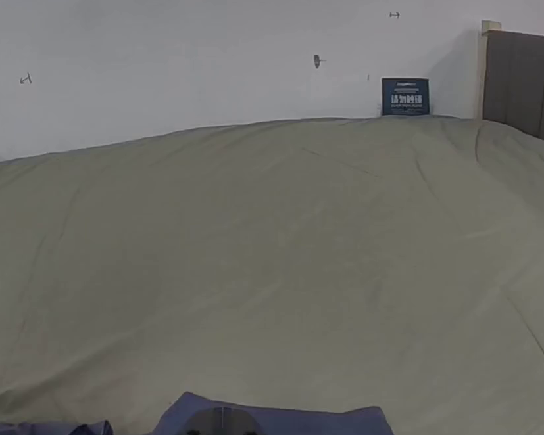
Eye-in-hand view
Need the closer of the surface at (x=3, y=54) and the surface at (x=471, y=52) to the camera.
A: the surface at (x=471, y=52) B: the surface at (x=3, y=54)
B
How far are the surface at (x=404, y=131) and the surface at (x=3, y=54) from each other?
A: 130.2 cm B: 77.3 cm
A
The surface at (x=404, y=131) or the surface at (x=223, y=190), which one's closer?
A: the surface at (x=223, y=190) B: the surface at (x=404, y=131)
A
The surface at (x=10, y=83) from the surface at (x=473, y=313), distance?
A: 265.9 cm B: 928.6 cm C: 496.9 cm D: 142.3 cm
D
